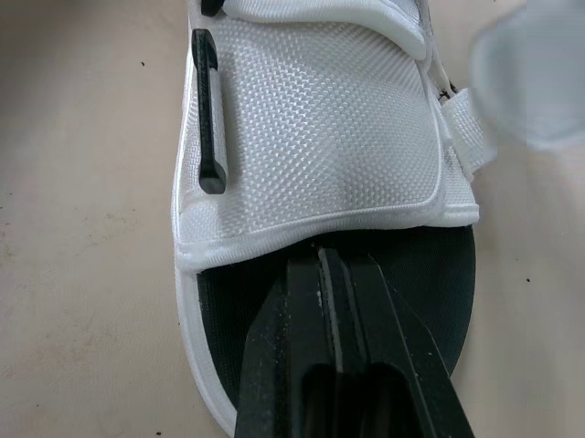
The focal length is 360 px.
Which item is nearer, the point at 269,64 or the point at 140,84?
the point at 269,64

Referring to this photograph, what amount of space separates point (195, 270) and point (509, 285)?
0.14 metres

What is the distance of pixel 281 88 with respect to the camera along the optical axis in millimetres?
92

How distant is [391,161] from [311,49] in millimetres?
37

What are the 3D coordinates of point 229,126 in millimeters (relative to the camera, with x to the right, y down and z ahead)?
(-16, -23, 90)

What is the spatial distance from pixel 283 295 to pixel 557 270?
16.5 centimetres

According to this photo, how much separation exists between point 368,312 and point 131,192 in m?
0.09

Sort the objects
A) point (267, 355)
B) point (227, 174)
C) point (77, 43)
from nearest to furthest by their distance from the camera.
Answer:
1. point (267, 355)
2. point (227, 174)
3. point (77, 43)

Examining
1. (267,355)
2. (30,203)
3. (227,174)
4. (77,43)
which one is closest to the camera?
(267,355)

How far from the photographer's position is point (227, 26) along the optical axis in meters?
0.10

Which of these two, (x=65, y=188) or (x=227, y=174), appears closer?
(x=227, y=174)

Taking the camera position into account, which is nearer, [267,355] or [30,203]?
[267,355]

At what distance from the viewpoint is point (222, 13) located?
0.327ft

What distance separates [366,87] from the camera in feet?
0.32

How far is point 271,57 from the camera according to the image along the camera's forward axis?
94 mm

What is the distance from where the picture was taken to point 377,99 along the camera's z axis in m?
0.10

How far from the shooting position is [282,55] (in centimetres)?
9.4

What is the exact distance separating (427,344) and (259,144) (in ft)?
0.19

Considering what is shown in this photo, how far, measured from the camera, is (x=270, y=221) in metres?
0.08

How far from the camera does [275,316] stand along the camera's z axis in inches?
2.66

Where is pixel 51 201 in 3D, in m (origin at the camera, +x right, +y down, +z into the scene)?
(-0.077, -0.005, 0.113)

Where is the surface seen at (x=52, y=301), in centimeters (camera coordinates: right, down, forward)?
(-6.9, 2.4, 10.1)

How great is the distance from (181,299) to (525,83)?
0.12 m
